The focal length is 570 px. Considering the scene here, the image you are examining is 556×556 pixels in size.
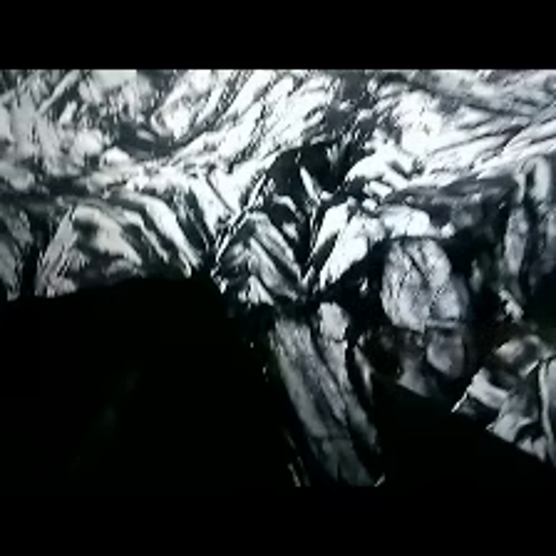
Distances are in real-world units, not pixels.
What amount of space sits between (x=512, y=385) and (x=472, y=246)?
0.12 meters

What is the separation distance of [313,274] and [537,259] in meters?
0.18

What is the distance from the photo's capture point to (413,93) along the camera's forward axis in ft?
1.61

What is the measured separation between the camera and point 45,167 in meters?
0.55

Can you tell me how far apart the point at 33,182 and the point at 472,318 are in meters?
0.42

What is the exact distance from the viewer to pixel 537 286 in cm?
46.8

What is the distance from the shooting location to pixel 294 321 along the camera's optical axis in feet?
1.67

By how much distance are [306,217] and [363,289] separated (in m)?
0.08

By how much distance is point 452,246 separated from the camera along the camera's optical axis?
0.48 m

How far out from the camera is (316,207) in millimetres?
505

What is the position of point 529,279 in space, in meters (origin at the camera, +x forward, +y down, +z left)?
(0.469, -0.024, -0.236)

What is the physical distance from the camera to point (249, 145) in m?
0.52

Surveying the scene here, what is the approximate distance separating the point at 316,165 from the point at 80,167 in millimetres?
224

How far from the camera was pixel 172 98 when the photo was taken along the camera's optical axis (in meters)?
0.53

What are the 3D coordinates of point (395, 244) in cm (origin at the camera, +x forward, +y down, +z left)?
(49.1, -5.6, -13.2)

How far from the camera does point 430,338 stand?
484 millimetres

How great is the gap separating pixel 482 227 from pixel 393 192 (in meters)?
0.08

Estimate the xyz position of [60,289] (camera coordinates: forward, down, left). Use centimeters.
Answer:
(55.0, -1.9, 17.5)
